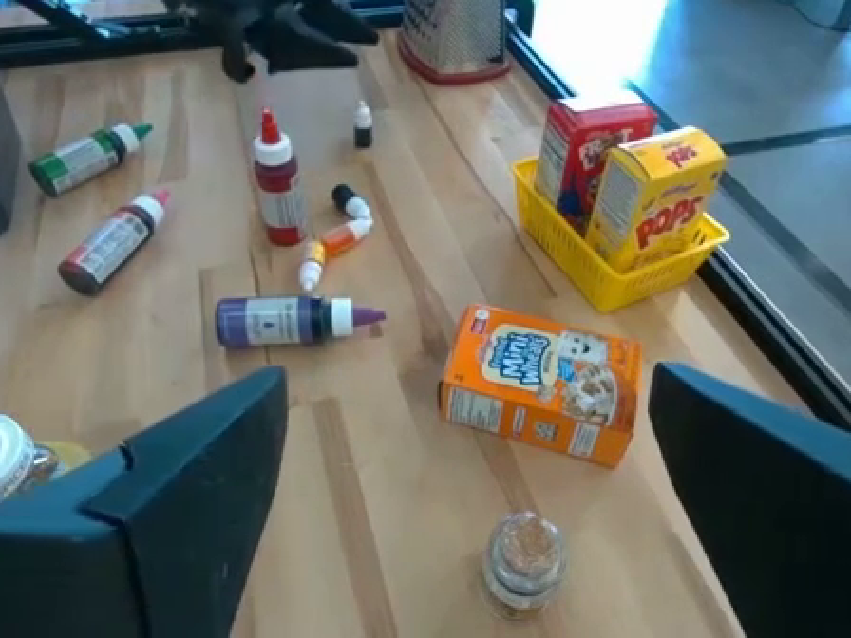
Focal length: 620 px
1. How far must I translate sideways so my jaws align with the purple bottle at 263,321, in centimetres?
left by 12.5 cm
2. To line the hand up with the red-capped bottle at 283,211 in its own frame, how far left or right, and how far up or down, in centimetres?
left by 12.7 cm and down by 6.2 cm
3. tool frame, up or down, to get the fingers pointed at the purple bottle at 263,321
down
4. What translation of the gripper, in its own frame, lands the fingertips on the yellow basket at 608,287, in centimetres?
right by 12.6 cm, down by 10.6 cm and forward by 33.9 cm
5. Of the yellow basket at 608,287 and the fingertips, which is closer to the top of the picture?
the yellow basket at 608,287
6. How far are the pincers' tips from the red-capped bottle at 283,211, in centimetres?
42.5 cm
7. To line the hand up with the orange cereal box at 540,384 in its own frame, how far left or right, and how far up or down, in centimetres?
right by 6.1 cm and down by 13.7 cm
